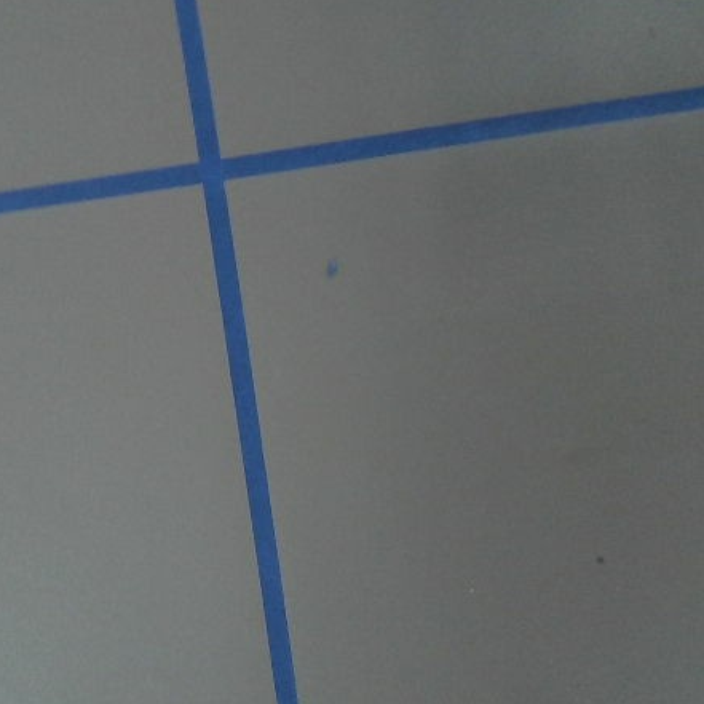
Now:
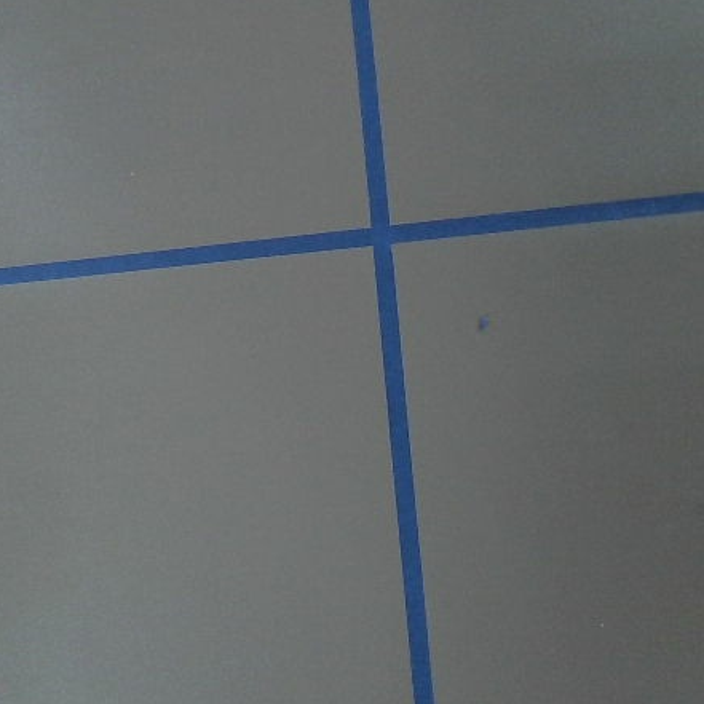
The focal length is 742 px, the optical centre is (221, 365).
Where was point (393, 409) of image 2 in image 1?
[236, 372]
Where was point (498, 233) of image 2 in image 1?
[344, 163]
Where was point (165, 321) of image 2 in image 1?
out of view
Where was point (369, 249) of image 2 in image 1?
[198, 188]
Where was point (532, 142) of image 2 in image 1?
[377, 54]
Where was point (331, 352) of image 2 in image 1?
[163, 310]
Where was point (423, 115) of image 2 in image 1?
[253, 25]
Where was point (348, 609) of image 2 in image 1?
[199, 597]
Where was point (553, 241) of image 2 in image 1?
[404, 170]
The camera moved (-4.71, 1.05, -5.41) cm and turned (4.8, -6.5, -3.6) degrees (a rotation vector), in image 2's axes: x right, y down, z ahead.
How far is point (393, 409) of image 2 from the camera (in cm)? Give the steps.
Match in image 1: (236, 372)
Lens distortion: small
Corrected for the turn = (236, 372) rotated by (-4.8, 6.5, 3.6) degrees = (319, 438)
Disparity in x = 319 - 393 = -74 px
Pixels from centre = 319 - 221 = 98 px
Depth = (focal length × move right - pixels from centre × move ahead) / disparity = (742 × (-4.71) - 98 × (-5.41)) / (-74) = (-3494.82 - (-530.18)) / (-74) = -2964.64 / (-74) = 40.1 cm
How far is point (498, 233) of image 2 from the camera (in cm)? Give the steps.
Match in image 1: (344, 163)
Lens distortion: small
Corrected for the turn = (344, 163) rotated by (-4.8, 6.5, 3.6) degrees = (440, 235)
Disparity in x = 440 - 498 = -58 px
Pixels from centre = 440 - 221 = 219 px
Depth = (focal length × move right - pixels from centre × move ahead) / disparity = (742 × (-4.71) - 219 × (-5.41)) / (-58) = (-3494.82 - (-1184.79)) / (-58) = -2310.03 / (-58) = 39.8 cm
